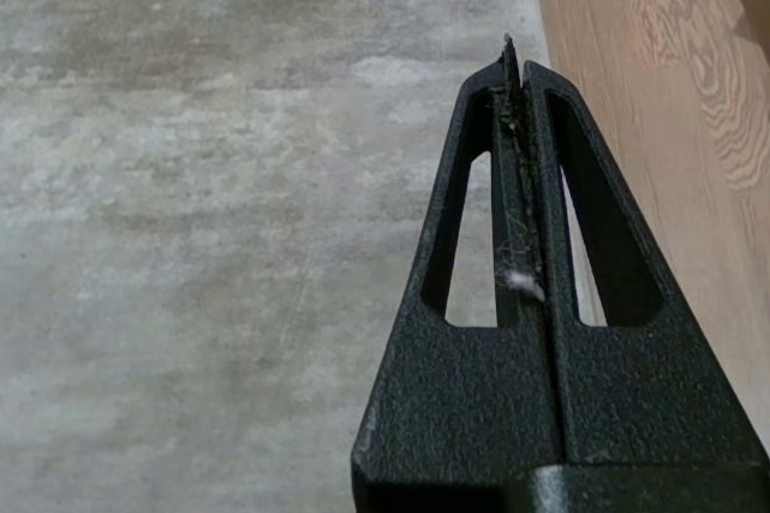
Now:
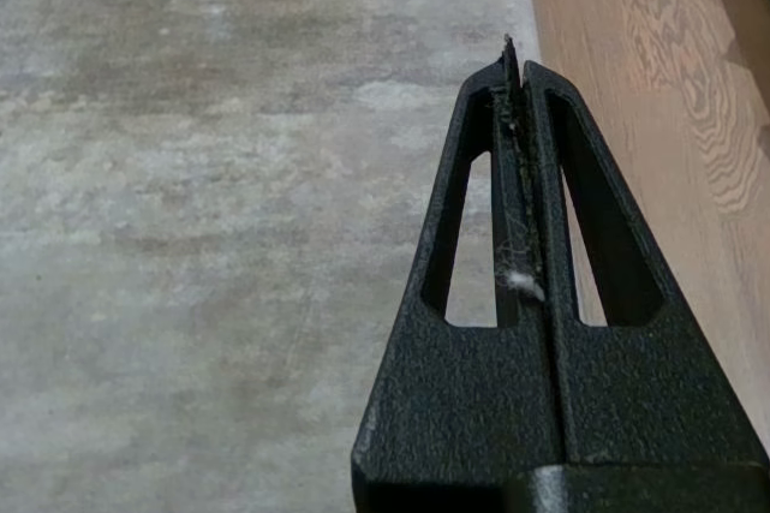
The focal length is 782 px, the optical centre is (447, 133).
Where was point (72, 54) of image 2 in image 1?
[62, 30]
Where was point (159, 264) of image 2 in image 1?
[148, 242]
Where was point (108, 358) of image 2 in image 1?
[94, 337]
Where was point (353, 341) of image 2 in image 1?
[349, 320]
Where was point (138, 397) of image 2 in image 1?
[125, 377]
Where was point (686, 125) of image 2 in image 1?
[694, 101]
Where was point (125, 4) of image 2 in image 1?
out of view
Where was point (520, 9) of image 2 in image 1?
out of view
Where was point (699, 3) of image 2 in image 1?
out of view
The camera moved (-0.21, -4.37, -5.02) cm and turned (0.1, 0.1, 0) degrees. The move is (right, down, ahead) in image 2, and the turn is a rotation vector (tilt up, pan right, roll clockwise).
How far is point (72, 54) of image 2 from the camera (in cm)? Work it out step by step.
In image 1: (62, 30)
Lens distortion: small
Corrected for the turn = (62, 30) rotated by (-0.1, -0.1, 0) degrees = (60, 31)
Shift in y = 31 - 54 = -23 px
Pixels from centre = 31 - 133 = -102 px
Depth = (focal length * move down - pixels from centre * move ahead) / shift = (782 * (-4.37) - (-102) * (-5.02)) / (-23) = (-3417.34 - 512.04) / (-23) = -3929.38 / (-23) = 170.8 cm
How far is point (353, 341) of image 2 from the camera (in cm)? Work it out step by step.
In image 1: (349, 320)
Lens distortion: small
Corrected for the turn = (349, 320) rotated by (-0.1, -0.1, 0) degrees = (348, 321)
Shift in y = 321 - 341 = -20 px
Pixels from centre = 321 - 133 = 188 px
Depth = (focal length * move down - pixels from centre * move ahead) / shift = (782 * (-4.37) - 188 * (-5.02)) / (-20) = (-3417.34 - (-943.76)) / (-20) = -2473.58 / (-20) = 123.7 cm
